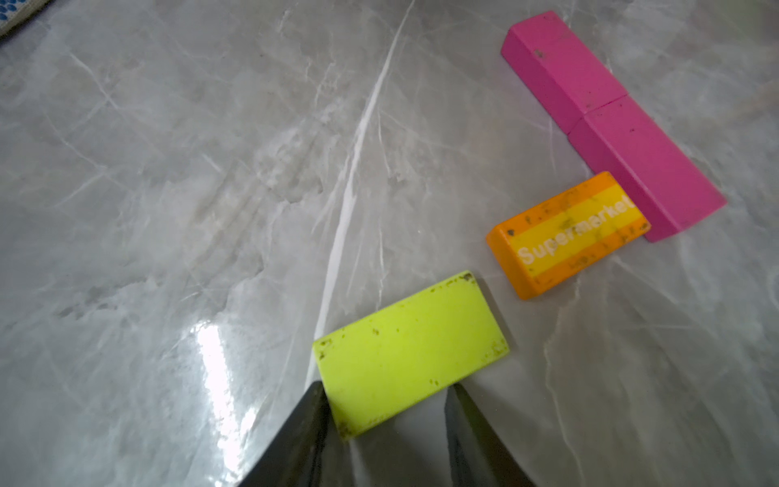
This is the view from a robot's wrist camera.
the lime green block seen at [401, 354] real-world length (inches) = 2.4
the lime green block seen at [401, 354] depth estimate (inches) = 3.6
